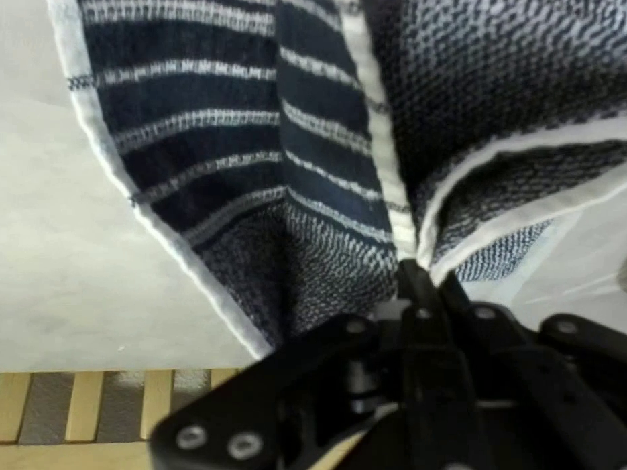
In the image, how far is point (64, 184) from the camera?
10.11 inches

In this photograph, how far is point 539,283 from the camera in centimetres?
38.1

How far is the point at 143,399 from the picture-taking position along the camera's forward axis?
0.482 meters

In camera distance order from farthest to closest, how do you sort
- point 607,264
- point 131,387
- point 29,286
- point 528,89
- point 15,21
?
1. point 131,387
2. point 607,264
3. point 29,286
4. point 15,21
5. point 528,89

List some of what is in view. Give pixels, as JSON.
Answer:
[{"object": "towel", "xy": [473, 68]}]

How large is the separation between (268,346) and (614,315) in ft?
1.303

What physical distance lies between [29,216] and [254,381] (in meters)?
0.227

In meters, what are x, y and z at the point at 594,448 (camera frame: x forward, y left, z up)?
(0.072, -0.042, -0.032)

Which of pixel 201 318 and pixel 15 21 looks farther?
pixel 201 318

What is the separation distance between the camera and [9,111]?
0.218 meters

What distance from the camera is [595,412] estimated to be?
3.21 inches

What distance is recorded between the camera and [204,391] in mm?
499

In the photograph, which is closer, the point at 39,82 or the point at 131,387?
the point at 39,82

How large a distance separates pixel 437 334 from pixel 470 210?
0.059 meters

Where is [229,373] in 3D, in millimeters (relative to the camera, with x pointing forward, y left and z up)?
(474, 80, -133)

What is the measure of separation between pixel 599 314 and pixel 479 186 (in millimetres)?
359

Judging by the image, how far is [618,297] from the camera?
413 mm

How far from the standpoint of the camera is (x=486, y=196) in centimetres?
16.0
